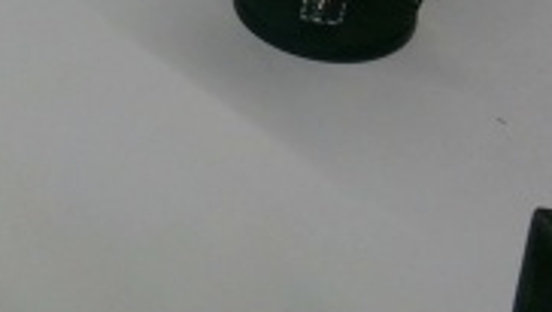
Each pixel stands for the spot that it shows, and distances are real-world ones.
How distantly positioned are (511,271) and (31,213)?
0.158m

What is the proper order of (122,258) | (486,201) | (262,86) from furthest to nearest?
(262,86) > (486,201) > (122,258)

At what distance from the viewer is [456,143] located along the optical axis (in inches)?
10.64

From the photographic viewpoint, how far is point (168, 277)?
20.3 cm

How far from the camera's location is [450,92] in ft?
0.954

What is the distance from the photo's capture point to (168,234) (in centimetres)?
21.5

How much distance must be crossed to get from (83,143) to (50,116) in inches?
0.78

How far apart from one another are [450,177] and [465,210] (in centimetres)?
1.6

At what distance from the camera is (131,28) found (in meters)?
0.288

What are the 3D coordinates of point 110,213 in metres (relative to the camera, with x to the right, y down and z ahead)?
(-0.056, 0.019, 0.216)

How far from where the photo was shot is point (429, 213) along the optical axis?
0.797ft

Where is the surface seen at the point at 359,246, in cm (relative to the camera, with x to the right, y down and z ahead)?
(2.6, 3.0, 22.6)

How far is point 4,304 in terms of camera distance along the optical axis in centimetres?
18.5

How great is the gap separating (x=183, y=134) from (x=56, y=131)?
4.8 cm

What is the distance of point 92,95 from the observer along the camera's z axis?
0.254 meters

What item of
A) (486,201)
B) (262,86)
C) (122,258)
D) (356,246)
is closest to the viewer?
(122,258)

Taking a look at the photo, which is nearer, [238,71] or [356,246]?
[356,246]

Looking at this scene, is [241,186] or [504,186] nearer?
[241,186]

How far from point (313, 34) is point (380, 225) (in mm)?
92

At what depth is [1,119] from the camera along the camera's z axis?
23.6cm

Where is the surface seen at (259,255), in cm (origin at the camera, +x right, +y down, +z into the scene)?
(-0.6, 3.2, 21.6)

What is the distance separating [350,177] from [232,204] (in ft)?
0.152
